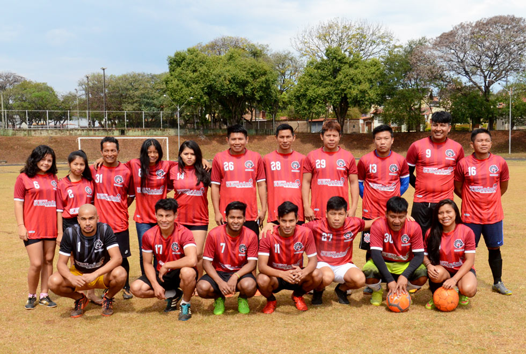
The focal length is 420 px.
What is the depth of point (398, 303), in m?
4.566
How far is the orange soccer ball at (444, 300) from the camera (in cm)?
455.5
